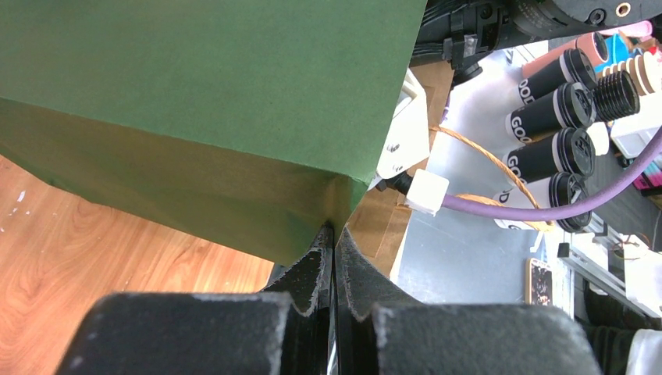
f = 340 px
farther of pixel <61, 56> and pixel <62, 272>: Pixel <62, 272>.
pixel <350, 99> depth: 4.0 in.
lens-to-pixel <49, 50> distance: 5.0 in.
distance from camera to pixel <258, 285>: 13.3 in.
